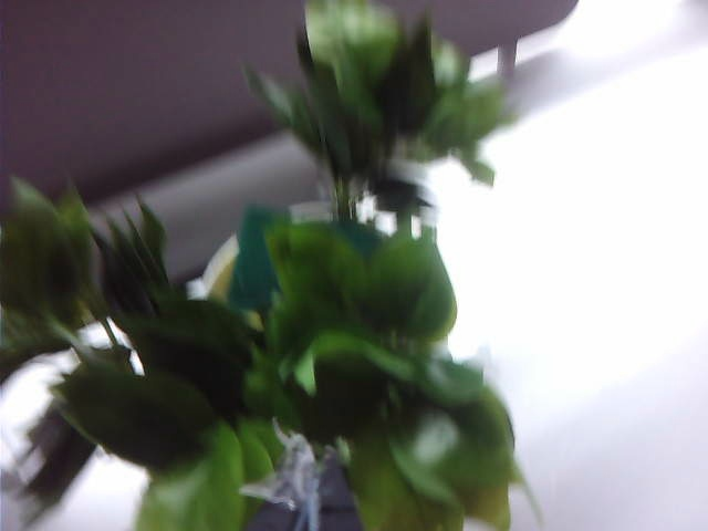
Does the surface at [409, 100] lie farther from the camera than the surface at [642, 448]? no
how far away is the surface at [214, 144] from the camera in this shot
A rough figure will do. roughly 0.56 metres
Does the camera see the surface at [288, 43] from a shorter distance than the surface at [294, 163]? yes
camera distance: the surface at [528, 40] less than the surface at [117, 191]? no
Between the surface at [288, 43] and the surface at [528, 40], what's the distance? A rough figure will do. roughly 0.34 metres
Work out how far the surface at [642, 448] is from the surface at [214, 144]. A rough figure will do. roughly 0.51 metres
Roughly how far is the surface at [117, 191] from the surface at [409, 100] in the actual scene? A rough figure will do. roughly 0.38 metres
